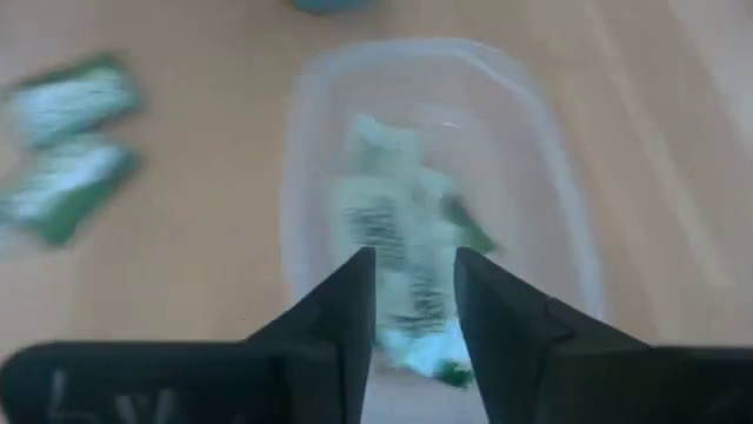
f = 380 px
Determine the axial distance between the fingertips and the green packet located at 82,94.
A. 93 millimeters
B. 153 millimeters
C. 252 millimeters
Answer:
A. 93 millimeters
left or right for the green packet located at 82,94
A. left
B. right
Answer:
A. left
Need the vertical delta between the gripper's pointing axis and the green packet located at 82,94 in tool coordinates.
A. 45 millimeters down
B. 45 millimeters up
Answer:
B. 45 millimeters up
